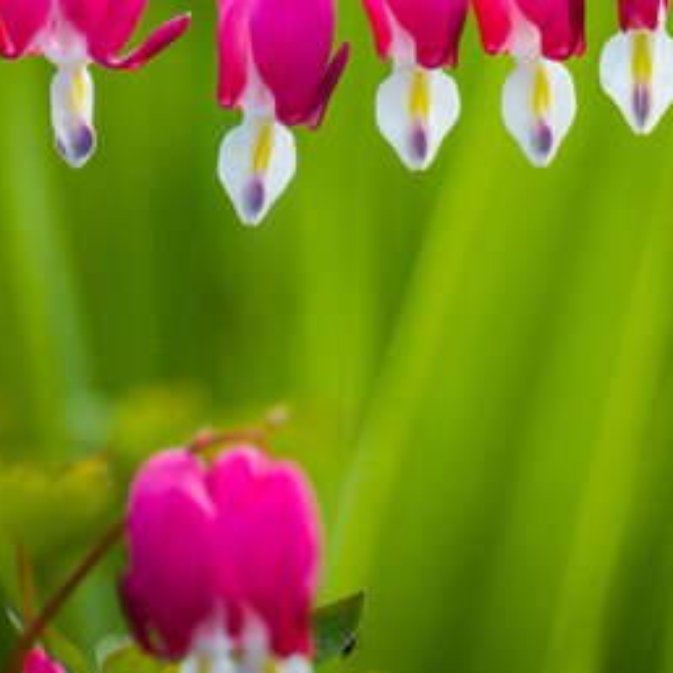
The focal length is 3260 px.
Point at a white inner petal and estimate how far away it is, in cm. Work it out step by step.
Position in the image: (415, 111)
Opposite edges: (409, 56), (417, 168)
Apparent span = √((417 − 409)² + (168 − 56)²) = 112 px
True span ≈ 1.2 cm
Depth = focal length × true span / apparent span = 3260 × 1.2 / 112 = 34.9 cm
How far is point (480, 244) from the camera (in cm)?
48.9
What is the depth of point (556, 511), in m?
0.480
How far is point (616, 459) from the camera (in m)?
0.480
